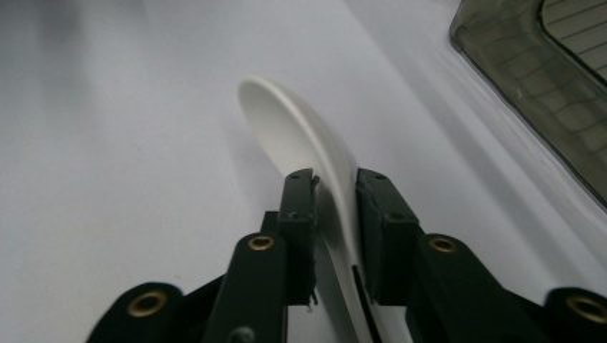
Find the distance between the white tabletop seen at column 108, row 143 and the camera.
~13.2 centimetres
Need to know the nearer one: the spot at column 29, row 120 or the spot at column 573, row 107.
the spot at column 573, row 107
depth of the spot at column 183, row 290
~10.5 centimetres
